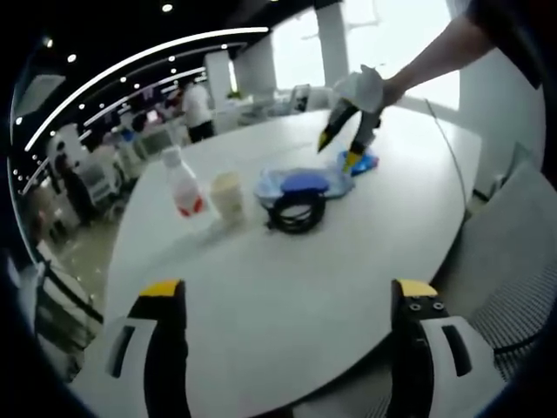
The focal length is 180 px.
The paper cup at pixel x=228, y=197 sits 12.2 inches from the camera.
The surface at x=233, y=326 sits 7.6 inches from the camera.
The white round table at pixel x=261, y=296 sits 9.0 inches from the camera.
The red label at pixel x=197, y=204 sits 11.1 inches from the camera.
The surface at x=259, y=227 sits 13.4 inches from the camera.
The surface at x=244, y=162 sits 23.5 inches from the camera.
